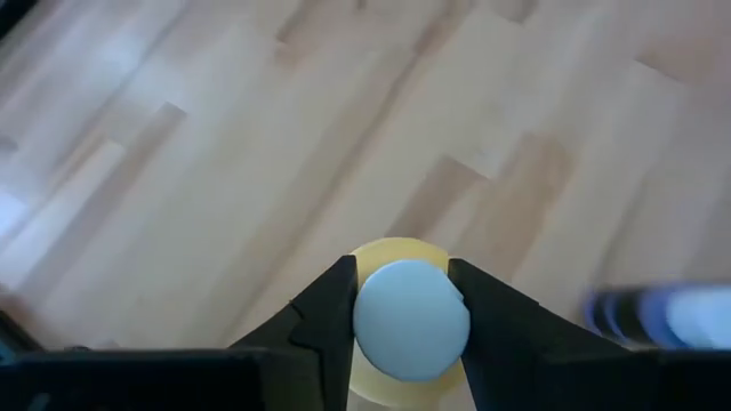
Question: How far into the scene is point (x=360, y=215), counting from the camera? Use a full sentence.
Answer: The camera is separated from point (x=360, y=215) by 272 millimeters.

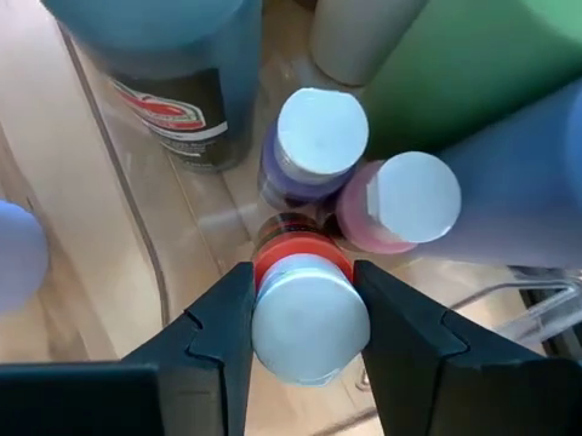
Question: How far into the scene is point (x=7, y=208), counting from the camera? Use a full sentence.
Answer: The camera is separated from point (x=7, y=208) by 184 millimeters.

